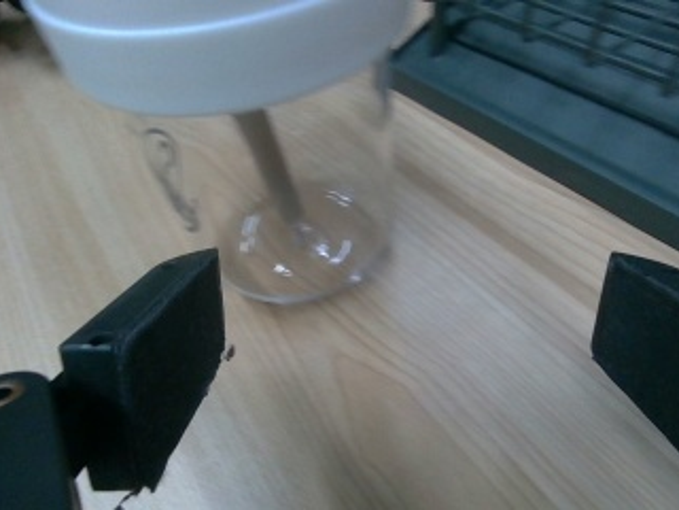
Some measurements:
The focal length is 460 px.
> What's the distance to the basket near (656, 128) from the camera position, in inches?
approximately 6.8 in
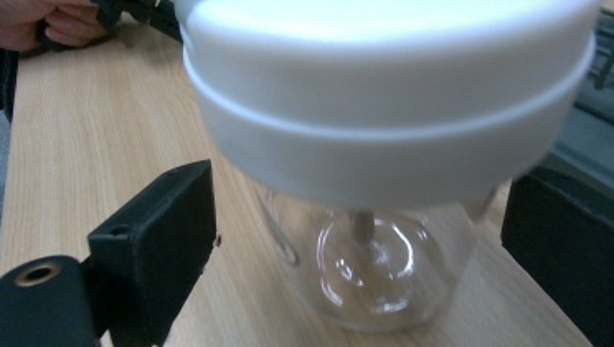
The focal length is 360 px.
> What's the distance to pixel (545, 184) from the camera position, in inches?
approximately 3.0 in
